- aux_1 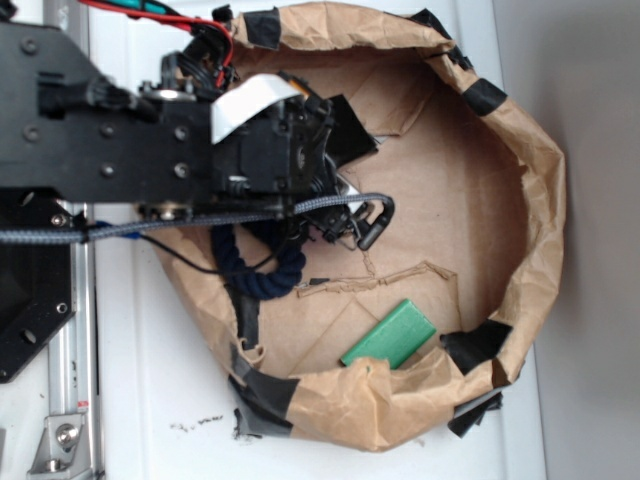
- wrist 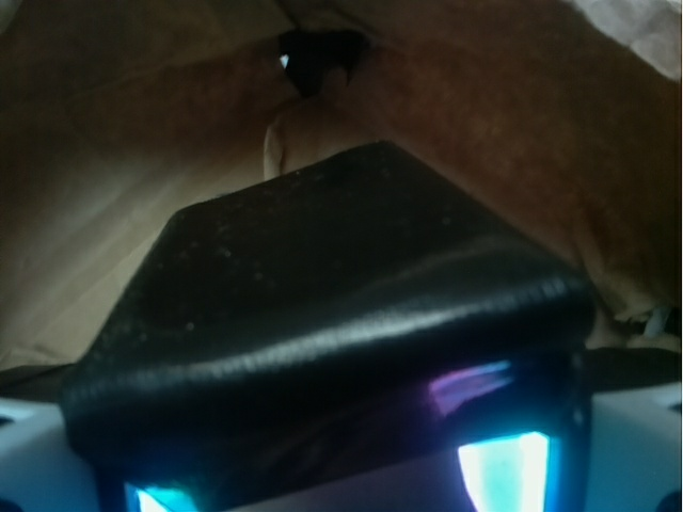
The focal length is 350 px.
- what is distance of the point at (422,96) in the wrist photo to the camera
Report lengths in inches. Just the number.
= 5.2
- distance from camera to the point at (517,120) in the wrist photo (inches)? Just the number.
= 4.6
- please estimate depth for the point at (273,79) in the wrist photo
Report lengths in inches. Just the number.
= 5.7
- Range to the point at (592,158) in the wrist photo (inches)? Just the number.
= 4.0
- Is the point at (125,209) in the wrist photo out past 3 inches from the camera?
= Yes.
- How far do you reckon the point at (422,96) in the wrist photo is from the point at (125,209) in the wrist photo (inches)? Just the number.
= 5.0
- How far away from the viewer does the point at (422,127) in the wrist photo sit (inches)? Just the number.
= 5.3
